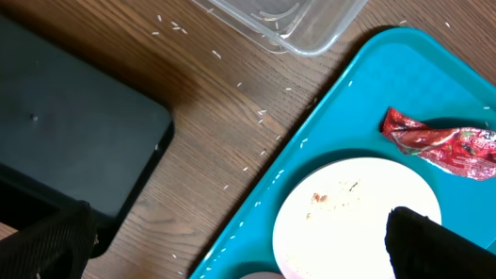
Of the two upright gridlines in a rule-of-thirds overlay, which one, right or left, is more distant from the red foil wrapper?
left

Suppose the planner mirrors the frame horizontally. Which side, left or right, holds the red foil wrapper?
left

